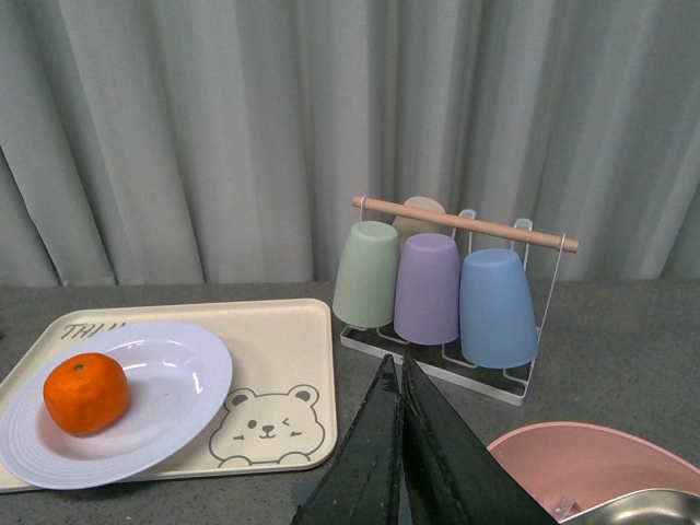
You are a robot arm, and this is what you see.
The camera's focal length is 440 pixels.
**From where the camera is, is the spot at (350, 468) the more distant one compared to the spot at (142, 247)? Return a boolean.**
false

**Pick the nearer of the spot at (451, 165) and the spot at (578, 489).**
Of the spot at (451, 165) and the spot at (578, 489), nearest the camera position is the spot at (578, 489).

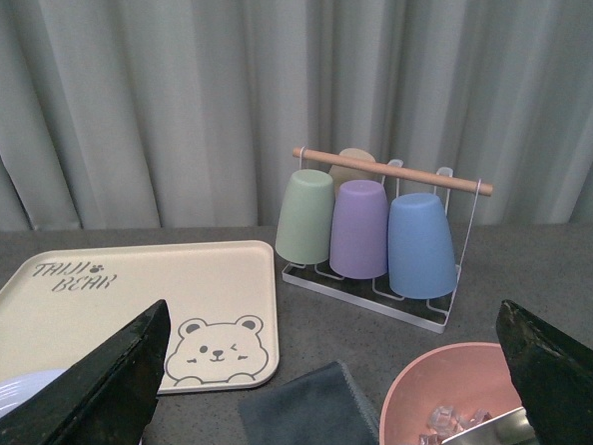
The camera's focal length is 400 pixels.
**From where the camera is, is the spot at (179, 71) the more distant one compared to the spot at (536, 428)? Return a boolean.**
true

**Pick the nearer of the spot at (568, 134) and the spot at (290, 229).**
Of the spot at (568, 134) and the spot at (290, 229), nearest the camera position is the spot at (290, 229).

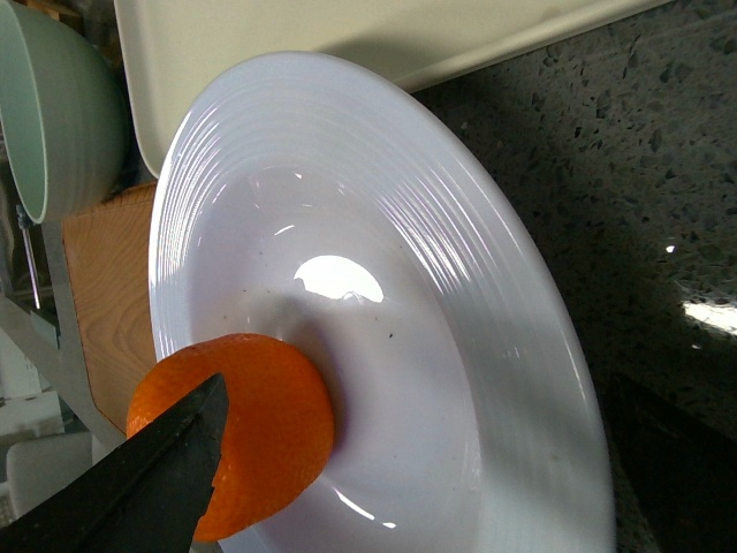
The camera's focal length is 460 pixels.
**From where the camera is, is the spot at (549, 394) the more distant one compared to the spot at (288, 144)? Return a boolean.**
false

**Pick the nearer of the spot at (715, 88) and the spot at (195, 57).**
Of the spot at (715, 88) and the spot at (195, 57), nearest the camera position is the spot at (715, 88).

